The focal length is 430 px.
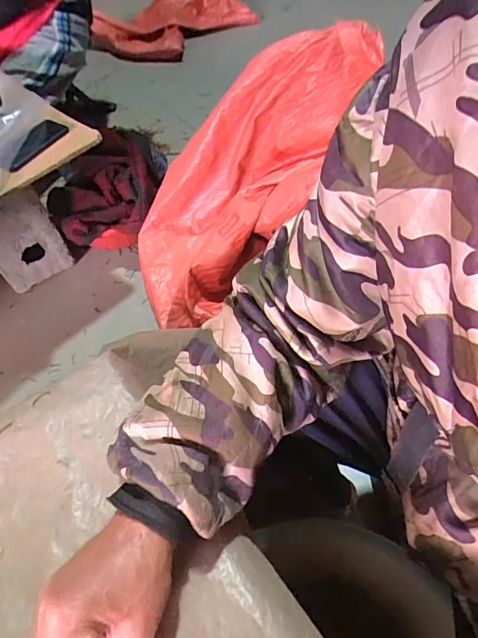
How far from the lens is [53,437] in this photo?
0.442 metres

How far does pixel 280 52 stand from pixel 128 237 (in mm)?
739

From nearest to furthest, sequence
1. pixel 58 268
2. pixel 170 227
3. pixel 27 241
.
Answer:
pixel 170 227, pixel 27 241, pixel 58 268

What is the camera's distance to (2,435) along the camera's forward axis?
1.460ft

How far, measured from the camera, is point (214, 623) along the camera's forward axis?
0.345 meters

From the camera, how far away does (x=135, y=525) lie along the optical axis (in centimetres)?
32.3

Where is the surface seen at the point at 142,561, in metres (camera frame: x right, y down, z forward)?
(-0.069, 0.173, 0.310)

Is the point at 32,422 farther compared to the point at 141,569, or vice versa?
the point at 32,422

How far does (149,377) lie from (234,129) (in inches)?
18.15

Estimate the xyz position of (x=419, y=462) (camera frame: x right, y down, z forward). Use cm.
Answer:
(15.2, 12.1, 36.6)

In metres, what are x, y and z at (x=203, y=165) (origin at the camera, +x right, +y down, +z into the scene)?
(-0.065, -0.281, 0.793)

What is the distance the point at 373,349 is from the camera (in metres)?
0.420

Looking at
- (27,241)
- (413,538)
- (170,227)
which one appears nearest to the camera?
(413,538)

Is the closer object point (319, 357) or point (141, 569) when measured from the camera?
point (141, 569)

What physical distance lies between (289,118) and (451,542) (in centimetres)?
63.8

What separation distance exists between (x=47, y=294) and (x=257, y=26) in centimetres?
117.7

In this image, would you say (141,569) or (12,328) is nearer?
(141,569)

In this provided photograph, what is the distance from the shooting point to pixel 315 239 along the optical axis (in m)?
0.344

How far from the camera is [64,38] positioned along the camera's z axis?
4.255ft

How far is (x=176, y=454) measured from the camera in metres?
0.345

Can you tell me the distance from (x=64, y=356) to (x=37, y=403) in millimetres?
695

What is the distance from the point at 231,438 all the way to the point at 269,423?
0.038 m

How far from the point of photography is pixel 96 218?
123.1cm
